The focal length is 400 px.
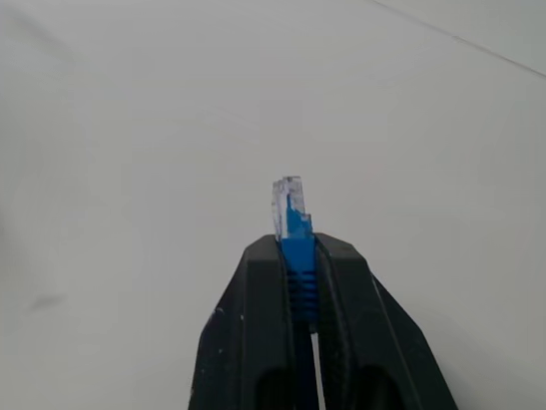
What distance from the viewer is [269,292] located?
6.9cm

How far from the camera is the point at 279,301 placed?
0.067 m

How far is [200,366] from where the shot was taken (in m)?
0.061

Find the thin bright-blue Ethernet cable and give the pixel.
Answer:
[296, 253]

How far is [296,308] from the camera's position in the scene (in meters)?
0.081

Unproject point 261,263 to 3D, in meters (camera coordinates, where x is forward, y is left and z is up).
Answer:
(0.076, 0.002, -0.011)

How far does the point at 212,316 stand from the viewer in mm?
69

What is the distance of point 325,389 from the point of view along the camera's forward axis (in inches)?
2.82

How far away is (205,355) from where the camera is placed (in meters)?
0.063

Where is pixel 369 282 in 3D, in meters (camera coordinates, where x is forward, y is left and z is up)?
(0.072, -0.018, -0.014)

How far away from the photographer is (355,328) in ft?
0.208
